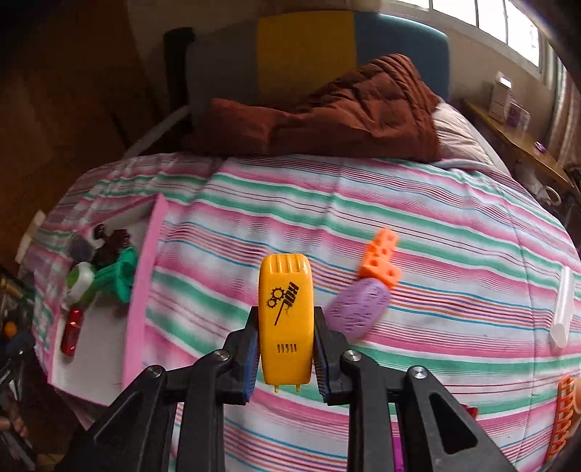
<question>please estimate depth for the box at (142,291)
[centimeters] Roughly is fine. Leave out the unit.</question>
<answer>21</answer>
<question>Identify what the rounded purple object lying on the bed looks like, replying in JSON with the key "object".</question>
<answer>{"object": "purple eggplant"}</answer>
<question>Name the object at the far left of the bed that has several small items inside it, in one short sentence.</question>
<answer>It is a pink and white open box or tray.</answer>
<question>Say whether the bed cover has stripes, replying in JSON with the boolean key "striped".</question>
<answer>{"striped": true}</answer>
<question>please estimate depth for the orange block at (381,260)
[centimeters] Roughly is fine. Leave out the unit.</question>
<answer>21</answer>
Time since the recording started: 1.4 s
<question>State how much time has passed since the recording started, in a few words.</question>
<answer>1.4 seconds</answer>
